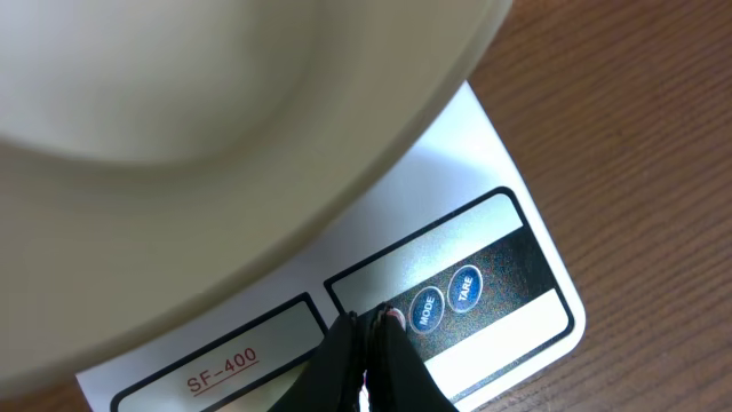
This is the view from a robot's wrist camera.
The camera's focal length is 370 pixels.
the MODE button @ (x=426, y=309) depth value = 118 millimetres
the point at (x=662, y=173) depth value = 145 millimetres
the point at (x=399, y=229) depth value = 117 millimetres
the point at (x=464, y=242) depth value = 119 millimetres
the point at (x=701, y=44) depth value = 151 millimetres
